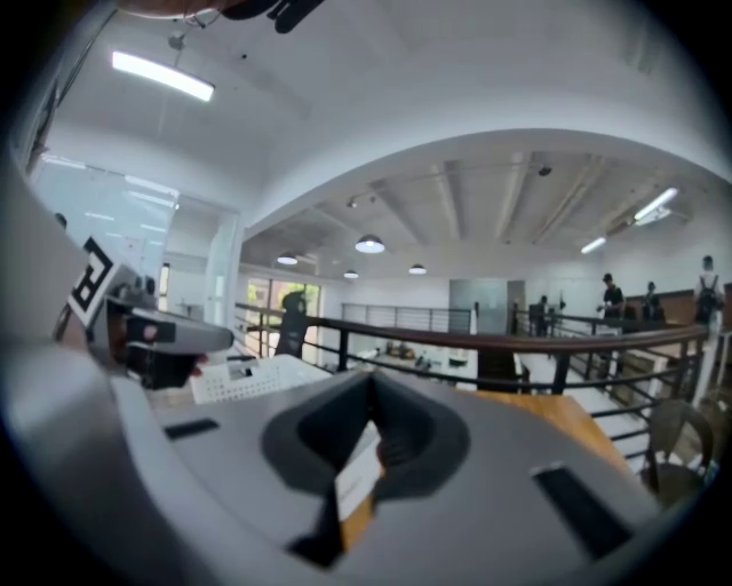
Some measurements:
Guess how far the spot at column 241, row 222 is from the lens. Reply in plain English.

Close to 7.0 feet.

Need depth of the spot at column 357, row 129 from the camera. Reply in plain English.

It's about 4.0 feet away.

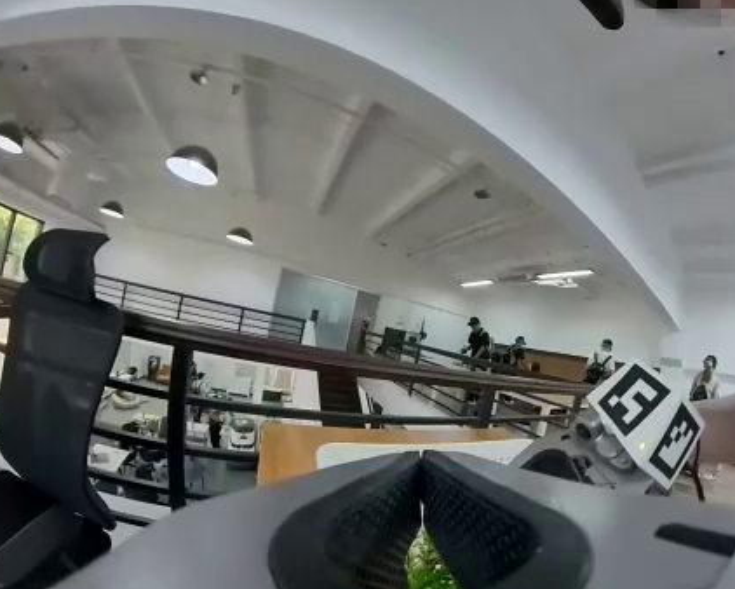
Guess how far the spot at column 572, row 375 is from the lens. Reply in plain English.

Close to 13.6 feet.

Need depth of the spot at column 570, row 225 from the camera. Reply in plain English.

It's about 4.9 feet away.

